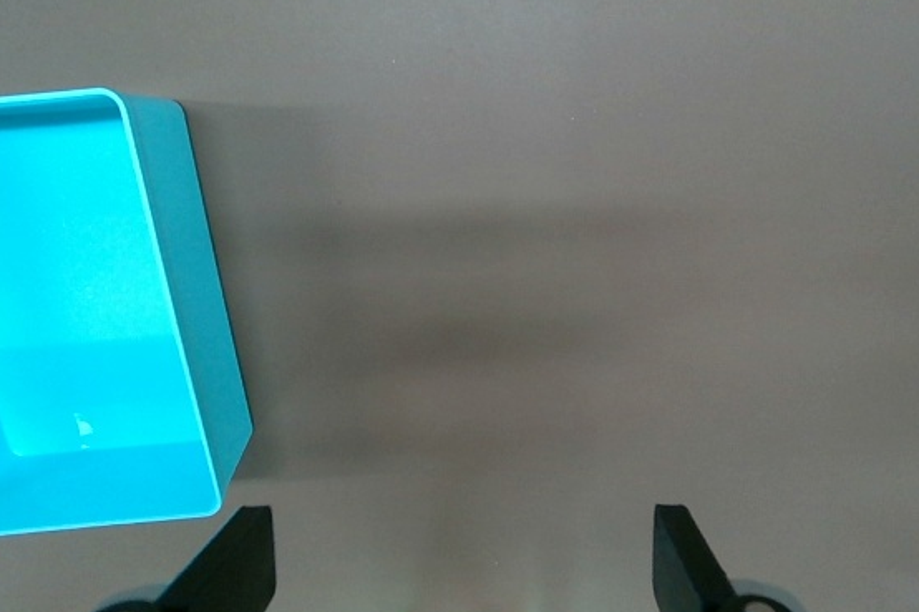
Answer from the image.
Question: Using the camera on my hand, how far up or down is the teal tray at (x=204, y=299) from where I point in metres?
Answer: Up by 0.011 m

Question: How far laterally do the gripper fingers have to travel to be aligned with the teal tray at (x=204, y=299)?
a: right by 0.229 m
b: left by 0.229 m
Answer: b

